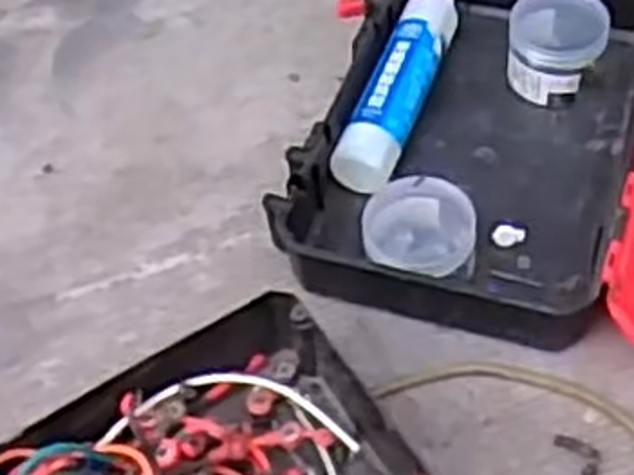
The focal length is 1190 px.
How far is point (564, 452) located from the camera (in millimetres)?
817

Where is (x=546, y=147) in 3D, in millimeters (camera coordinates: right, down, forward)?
(196, -77, 1009)

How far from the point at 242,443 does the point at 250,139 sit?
317 millimetres

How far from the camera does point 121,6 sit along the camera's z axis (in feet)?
3.81

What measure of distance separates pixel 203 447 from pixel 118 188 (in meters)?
0.29

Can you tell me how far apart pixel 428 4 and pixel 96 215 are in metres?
0.35

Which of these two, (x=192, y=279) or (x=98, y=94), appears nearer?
(x=192, y=279)

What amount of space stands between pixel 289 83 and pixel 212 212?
0.16m

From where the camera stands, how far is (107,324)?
91.8 cm

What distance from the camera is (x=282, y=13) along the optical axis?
1134mm

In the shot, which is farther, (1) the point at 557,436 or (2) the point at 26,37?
(2) the point at 26,37

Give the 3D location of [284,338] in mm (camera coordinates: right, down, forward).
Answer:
(-23, 72, 852)

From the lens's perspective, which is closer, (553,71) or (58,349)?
(58,349)

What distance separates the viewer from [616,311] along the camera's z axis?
32.49 inches

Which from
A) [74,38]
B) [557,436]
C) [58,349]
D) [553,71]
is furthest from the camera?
[74,38]

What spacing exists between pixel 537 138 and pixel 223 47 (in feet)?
1.00

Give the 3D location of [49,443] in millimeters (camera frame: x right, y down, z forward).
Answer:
(-168, 130, 765)

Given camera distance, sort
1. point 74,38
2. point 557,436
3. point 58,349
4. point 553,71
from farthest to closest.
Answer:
point 74,38, point 553,71, point 58,349, point 557,436

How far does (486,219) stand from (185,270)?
244mm

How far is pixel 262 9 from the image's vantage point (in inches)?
44.92

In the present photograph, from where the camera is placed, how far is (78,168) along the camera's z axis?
102.5cm

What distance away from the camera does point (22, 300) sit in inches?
37.36

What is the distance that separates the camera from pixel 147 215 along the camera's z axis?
985mm
